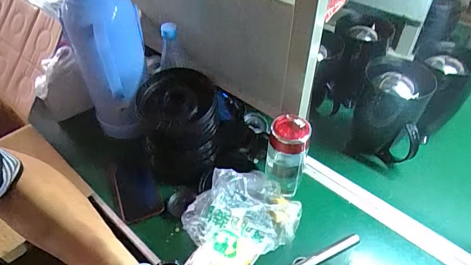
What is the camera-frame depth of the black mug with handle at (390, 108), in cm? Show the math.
Edge pixels: (406, 58), (379, 158)
True span across the view: about 22.7 cm
Span in the image = sqrt((406 - 379)^2 + (158 - 58)^2) = 104 px
Focal length: about 360 px
Depth = focal length * true span / span in the image = 360 * 22.7 / 104 = 78.6 cm
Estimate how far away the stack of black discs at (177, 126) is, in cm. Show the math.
Edge pixels: (177, 67), (177, 186)
True span across the view: about 22.7 cm
Span in the image = 186 - 67 = 119 px
Depth = focal length * true span / span in the image = 360 * 22.7 / 119 = 68.7 cm
